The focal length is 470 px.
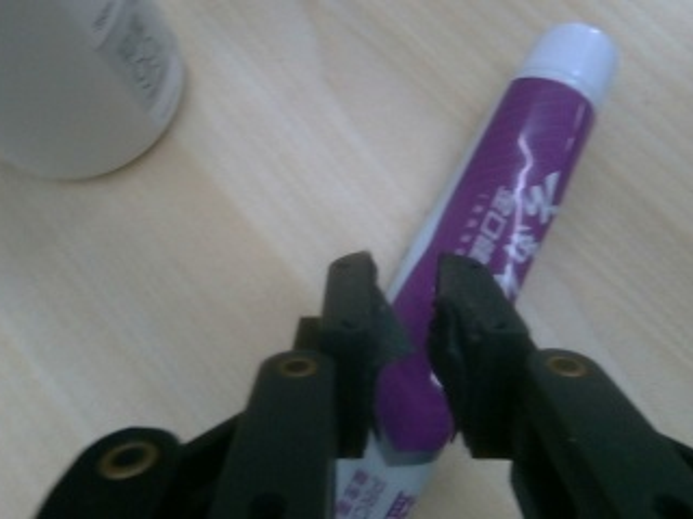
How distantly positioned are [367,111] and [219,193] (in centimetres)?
5.8

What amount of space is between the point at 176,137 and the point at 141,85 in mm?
26

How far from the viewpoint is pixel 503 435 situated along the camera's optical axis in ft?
0.248

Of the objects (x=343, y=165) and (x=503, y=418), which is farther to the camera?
(x=343, y=165)

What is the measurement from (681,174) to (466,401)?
0.131 meters

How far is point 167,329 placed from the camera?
0.155 metres

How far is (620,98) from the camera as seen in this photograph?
0.522 feet

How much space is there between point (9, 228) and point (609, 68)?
20.2 centimetres

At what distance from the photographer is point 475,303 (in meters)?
0.079

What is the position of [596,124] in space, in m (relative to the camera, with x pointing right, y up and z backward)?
(0.086, 0.046, -0.158)

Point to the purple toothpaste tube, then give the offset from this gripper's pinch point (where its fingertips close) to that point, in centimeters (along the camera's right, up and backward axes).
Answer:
[505,217], offset (3.1, 1.8, -1.3)

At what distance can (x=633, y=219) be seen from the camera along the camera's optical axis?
0.151 m

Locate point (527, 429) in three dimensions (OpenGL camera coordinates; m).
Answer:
(0.027, -0.025, -0.068)

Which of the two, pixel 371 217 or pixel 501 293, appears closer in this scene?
pixel 501 293

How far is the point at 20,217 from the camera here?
0.544 ft

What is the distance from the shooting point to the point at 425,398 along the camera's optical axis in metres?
0.095

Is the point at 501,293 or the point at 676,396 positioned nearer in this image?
the point at 501,293

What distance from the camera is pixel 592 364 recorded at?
69 mm
